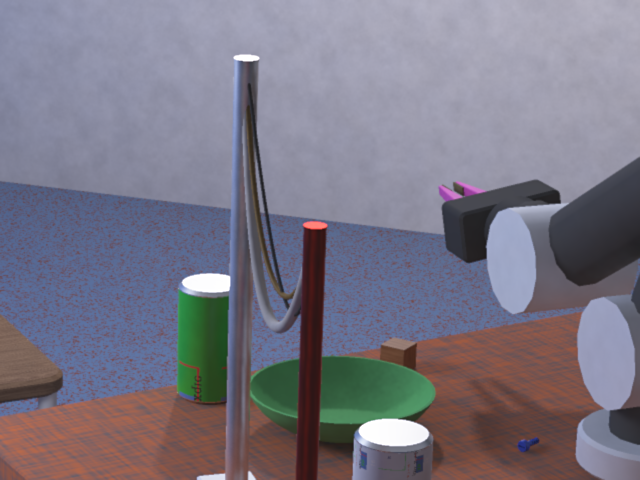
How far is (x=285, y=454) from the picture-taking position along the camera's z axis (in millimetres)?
1957

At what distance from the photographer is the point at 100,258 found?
507.6 centimetres

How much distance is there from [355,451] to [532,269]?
0.391 metres

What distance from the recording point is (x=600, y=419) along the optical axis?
1.977 meters

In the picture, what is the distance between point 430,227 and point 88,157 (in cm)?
99.0

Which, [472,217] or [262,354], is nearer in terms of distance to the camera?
[472,217]

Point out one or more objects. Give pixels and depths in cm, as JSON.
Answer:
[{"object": "can", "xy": [203, 339], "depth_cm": 204.9}, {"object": "cube", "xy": [399, 352], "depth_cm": 217.2}]

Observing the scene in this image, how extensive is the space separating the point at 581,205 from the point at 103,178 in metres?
3.782

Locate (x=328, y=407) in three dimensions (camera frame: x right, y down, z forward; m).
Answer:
(0.009, 0.171, 2.068)

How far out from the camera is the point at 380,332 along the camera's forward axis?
461.1cm

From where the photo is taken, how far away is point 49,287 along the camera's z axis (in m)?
4.842

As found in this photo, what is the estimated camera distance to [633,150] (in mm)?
5161

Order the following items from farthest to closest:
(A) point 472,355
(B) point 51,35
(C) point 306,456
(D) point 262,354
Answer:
(B) point 51,35 → (D) point 262,354 → (A) point 472,355 → (C) point 306,456

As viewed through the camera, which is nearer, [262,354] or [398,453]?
[398,453]

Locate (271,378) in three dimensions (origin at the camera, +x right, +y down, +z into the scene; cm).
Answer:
(-4.9, 14.1, 206.7)

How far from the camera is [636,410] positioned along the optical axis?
1.911 metres

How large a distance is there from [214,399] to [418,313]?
2.701 meters

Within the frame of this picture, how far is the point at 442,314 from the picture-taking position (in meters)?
4.747
